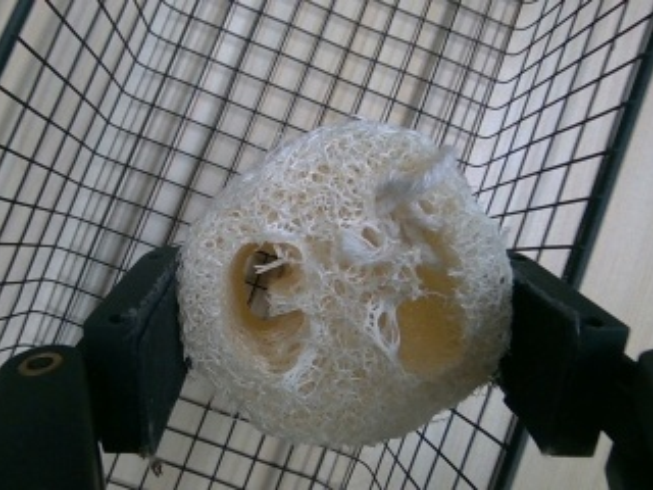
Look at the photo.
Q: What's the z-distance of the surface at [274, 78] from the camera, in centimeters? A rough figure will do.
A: approx. 18 cm
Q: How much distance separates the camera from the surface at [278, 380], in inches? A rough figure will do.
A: approx. 3 in
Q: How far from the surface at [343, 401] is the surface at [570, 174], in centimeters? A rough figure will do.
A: approx. 18 cm
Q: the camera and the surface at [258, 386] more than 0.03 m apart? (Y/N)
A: Y
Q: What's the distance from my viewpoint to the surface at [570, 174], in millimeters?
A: approx. 203 mm
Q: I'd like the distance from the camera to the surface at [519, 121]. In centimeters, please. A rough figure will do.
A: approx. 19 cm
